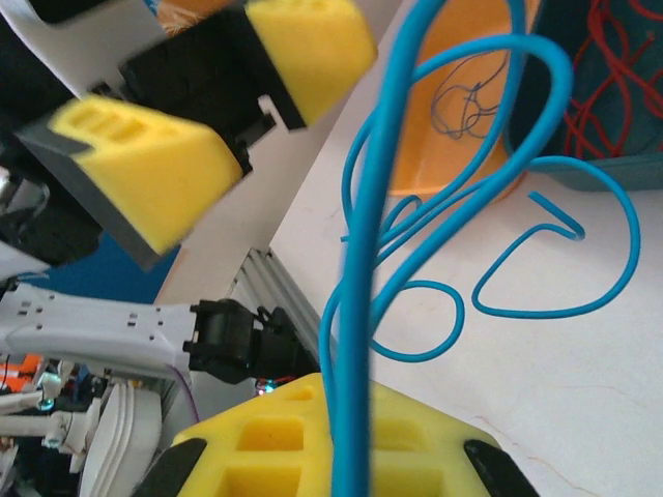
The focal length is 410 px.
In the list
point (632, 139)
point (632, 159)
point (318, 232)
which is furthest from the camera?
point (318, 232)

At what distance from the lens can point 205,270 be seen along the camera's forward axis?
789mm

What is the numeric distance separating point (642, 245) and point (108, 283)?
704 millimetres

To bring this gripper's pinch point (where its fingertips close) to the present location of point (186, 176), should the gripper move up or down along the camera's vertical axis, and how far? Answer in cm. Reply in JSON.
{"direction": "up", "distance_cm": 5.3}

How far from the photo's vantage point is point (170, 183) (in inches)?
4.36

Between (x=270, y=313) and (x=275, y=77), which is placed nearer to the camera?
(x=275, y=77)

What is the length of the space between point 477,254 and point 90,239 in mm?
315

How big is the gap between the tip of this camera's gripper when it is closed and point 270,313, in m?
0.56

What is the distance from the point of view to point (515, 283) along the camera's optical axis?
1.106 ft

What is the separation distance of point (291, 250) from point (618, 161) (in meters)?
0.50

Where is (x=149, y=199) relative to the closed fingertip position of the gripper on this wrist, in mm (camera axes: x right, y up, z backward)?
(-51, 47, -18)

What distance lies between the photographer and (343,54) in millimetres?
157

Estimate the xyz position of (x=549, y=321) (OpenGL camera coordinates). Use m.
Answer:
(0.165, -0.055, -0.303)

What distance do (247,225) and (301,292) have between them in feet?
0.81

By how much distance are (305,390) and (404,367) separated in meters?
0.34

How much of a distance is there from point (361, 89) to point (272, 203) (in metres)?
0.27

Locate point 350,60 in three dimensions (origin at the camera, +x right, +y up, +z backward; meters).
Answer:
(0.008, 0.073, -0.157)

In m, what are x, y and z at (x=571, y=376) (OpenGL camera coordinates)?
(0.167, -0.088, -0.278)

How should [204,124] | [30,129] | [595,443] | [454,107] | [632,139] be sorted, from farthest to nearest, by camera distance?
1. [454,107]
2. [632,139]
3. [595,443]
4. [204,124]
5. [30,129]

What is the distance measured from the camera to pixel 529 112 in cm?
32.7

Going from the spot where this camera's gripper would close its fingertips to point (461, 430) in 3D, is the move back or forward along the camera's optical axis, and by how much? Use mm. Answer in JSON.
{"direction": "back", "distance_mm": 28}

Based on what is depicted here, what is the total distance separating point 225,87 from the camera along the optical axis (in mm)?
188

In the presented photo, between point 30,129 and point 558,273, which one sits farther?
point 558,273

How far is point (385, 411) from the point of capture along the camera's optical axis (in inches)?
2.84

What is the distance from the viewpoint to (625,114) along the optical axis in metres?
0.31

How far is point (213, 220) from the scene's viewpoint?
0.76 meters

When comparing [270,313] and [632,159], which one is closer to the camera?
[632,159]
